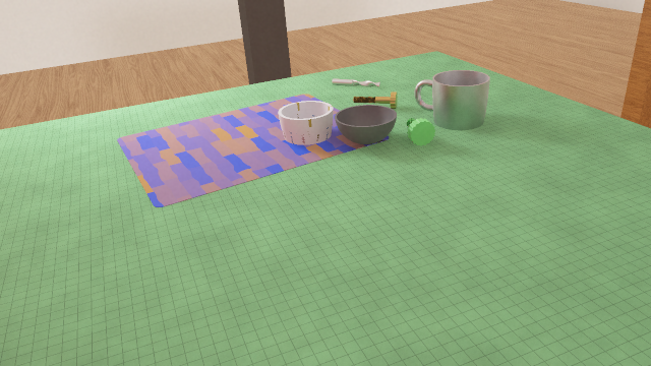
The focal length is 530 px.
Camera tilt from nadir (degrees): 62 degrees
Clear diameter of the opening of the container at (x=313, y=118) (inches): 3.0 in
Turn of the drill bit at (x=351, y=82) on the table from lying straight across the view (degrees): 22 degrees
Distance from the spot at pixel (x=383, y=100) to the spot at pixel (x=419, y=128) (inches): 6.7 in
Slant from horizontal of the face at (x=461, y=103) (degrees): 88 degrees
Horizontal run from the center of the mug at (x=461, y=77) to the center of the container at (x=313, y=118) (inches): 9.5 in
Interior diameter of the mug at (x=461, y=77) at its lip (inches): 3.2 in
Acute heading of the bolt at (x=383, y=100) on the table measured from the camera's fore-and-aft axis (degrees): 74 degrees
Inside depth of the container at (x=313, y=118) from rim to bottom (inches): 1.6 in
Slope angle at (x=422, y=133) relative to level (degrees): 90 degrees
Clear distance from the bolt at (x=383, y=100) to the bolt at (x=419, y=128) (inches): 4.2 in
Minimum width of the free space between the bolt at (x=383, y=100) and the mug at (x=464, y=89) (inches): 1.7 in
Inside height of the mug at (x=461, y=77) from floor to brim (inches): 2.7 in
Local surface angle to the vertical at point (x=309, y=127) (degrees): 6 degrees
